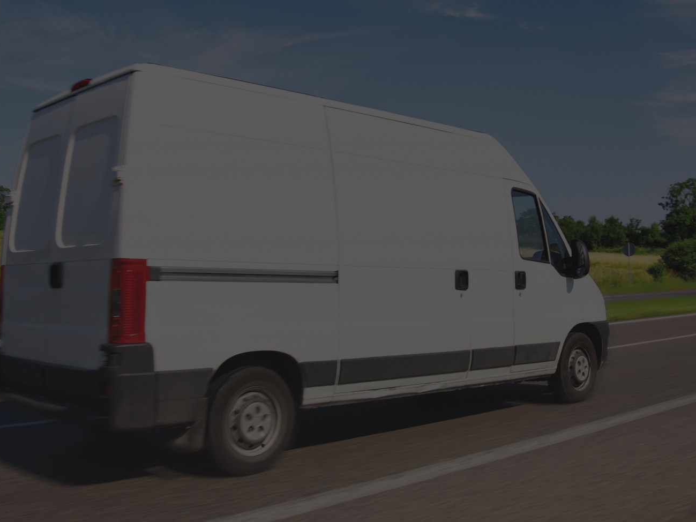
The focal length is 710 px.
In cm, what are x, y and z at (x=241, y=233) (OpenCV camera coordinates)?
(-70, -18, 462)

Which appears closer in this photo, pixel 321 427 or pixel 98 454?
pixel 98 454

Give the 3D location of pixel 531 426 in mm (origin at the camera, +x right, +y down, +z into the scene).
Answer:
(1590, 1440, 6318)

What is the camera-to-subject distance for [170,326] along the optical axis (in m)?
4.25

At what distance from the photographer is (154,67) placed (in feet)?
14.5

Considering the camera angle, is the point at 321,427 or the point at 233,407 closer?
the point at 233,407

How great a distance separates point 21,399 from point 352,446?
249 cm

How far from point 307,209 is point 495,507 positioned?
2.28 m

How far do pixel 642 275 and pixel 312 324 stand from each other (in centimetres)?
5614

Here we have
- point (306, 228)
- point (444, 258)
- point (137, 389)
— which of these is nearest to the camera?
point (137, 389)

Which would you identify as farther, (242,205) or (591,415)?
(591,415)

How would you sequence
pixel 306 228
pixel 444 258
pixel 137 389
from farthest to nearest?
pixel 444 258
pixel 306 228
pixel 137 389

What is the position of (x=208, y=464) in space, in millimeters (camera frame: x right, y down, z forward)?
(-994, 1454, 5035)

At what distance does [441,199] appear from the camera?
19.9 feet

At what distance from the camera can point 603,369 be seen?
10.1 metres

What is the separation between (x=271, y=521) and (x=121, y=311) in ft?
4.81

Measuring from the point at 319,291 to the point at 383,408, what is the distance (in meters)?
2.74

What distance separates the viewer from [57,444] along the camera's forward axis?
5.62 m

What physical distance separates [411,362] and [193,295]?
2.09m

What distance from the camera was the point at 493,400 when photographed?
308 inches

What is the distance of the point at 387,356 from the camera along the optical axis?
18.2ft

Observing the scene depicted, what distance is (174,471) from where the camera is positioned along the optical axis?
15.8ft

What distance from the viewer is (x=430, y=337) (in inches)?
230
